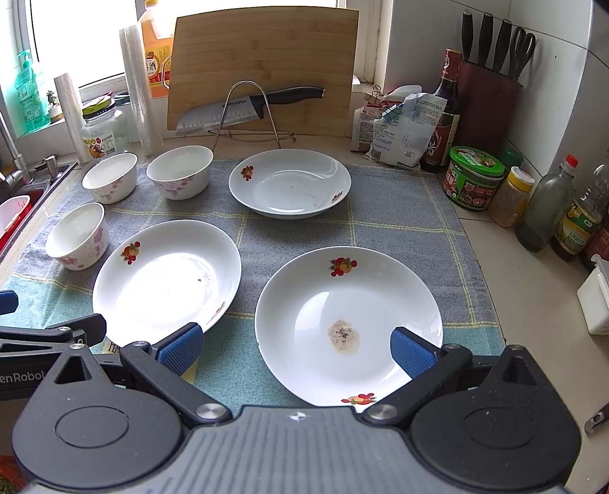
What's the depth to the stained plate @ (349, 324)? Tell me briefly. Close to 26.9 cm.
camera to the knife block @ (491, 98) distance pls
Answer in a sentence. Its depth is about 37.7 cm.
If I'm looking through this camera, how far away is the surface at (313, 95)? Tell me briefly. 42.6 cm from the camera.
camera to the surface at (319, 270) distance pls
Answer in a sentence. The camera is 30.2 cm from the surface at (319, 270).
